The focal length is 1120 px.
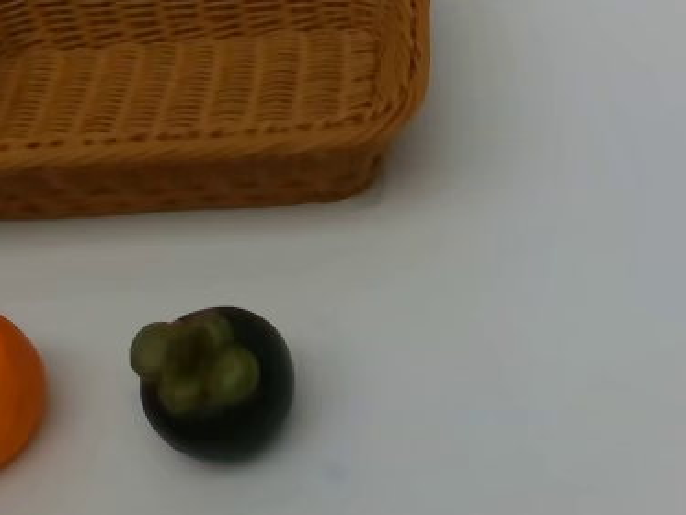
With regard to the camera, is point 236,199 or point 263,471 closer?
point 263,471

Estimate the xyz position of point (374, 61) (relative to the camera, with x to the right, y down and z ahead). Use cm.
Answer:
(1.8, -11.2, 64.0)

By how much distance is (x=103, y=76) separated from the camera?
0.668 metres

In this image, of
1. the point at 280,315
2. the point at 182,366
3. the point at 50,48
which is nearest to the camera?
the point at 182,366

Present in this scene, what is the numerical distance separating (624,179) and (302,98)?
7.39 inches

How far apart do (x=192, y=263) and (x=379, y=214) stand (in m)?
0.094

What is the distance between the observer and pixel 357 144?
0.501 metres

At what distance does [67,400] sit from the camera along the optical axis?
49.1 centimetres

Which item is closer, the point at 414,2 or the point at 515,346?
the point at 515,346

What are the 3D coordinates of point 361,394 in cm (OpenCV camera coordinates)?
(0.8, 5.8, 47.0)

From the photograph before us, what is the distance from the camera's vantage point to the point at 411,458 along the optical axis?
0.444m

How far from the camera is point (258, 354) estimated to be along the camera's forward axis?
1.424 feet

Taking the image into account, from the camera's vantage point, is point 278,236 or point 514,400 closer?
point 514,400

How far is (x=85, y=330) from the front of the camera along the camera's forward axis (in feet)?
1.703

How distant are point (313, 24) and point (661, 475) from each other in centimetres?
36.0

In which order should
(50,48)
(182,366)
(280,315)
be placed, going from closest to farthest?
(182,366) → (280,315) → (50,48)

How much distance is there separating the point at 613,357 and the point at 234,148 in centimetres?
18.8

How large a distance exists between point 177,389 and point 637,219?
9.12 inches

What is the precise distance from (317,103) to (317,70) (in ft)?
0.097

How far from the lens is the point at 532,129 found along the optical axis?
0.574 metres

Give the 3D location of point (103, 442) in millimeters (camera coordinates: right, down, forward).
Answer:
(-100, 78, 472)

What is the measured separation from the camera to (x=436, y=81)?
61.4 cm

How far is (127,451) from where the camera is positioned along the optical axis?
46.6 centimetres
